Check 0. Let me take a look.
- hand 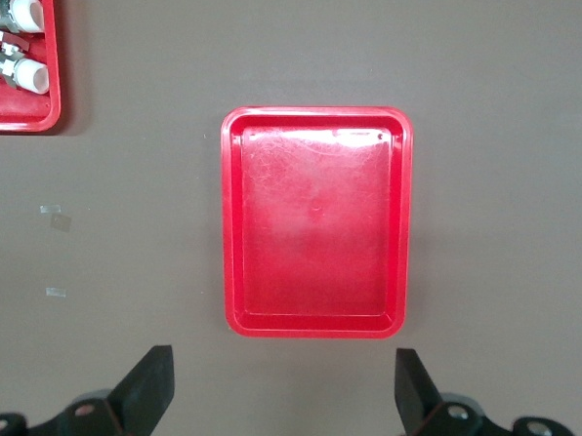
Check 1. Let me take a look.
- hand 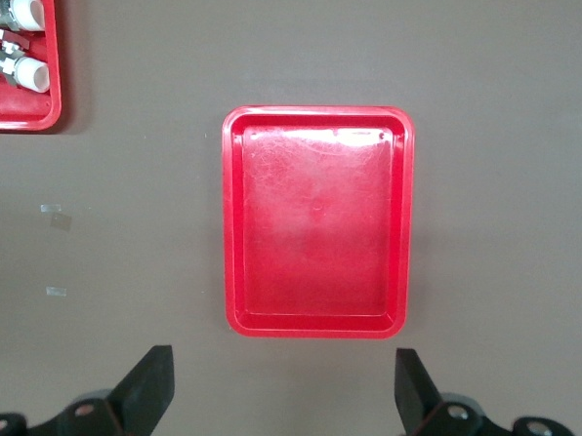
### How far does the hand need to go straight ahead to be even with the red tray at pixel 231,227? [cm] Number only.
37.7

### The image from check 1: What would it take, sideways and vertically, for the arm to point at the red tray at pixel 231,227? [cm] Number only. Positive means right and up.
-10.1, 0.4

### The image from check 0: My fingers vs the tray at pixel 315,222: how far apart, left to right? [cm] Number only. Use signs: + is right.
1.9

